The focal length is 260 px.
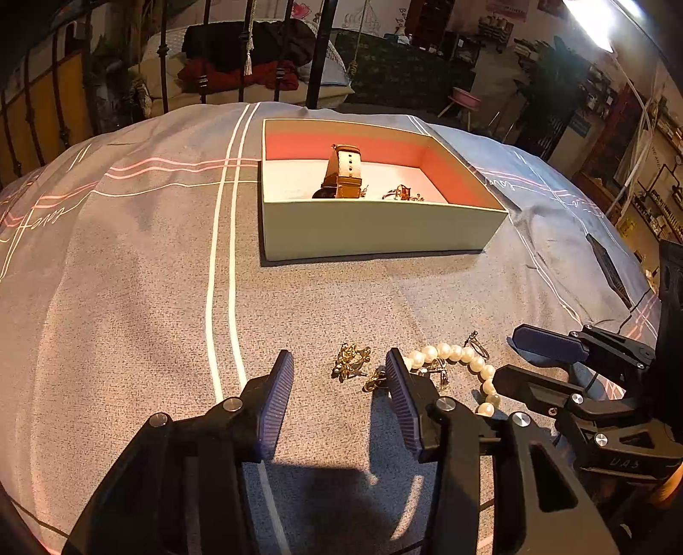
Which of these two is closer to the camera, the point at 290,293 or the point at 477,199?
the point at 290,293

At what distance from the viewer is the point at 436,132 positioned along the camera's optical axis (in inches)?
15.53

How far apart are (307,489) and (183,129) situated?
1.279 ft

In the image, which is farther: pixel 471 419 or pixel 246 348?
pixel 246 348

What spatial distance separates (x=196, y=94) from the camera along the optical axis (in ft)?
2.69

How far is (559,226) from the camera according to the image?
29.5 centimetres

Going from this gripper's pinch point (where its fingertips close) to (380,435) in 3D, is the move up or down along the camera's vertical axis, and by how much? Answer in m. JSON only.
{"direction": "down", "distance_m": 0.036}

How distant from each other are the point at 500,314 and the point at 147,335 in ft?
0.77

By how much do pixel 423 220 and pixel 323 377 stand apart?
12.2 centimetres

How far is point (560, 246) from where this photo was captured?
26.1 cm

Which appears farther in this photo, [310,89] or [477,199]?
[310,89]

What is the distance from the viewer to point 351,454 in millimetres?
103

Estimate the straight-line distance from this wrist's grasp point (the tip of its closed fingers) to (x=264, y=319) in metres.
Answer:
0.05

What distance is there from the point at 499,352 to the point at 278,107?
1.419 ft

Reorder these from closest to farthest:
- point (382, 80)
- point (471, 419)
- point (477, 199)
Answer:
point (471, 419) → point (477, 199) → point (382, 80)

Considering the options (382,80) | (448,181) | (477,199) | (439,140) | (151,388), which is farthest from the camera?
(382,80)

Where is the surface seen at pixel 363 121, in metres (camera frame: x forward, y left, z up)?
(0.370, -0.037, 0.275)

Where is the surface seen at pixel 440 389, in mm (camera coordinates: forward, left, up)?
(129, -54, -56)

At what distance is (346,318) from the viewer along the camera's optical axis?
150 mm

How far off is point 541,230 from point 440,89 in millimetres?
2913

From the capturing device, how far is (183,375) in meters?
0.11

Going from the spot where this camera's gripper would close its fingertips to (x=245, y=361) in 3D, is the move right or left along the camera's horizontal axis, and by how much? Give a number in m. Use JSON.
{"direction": "left", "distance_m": 0.047}

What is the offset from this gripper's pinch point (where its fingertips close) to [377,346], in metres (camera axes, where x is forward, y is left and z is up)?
(0.012, -0.020, 0.002)

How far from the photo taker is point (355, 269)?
17.7cm

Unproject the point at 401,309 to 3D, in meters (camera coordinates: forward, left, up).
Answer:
(0.161, -0.038, -0.014)

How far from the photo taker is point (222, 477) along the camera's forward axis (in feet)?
0.15

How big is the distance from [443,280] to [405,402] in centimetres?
12.7
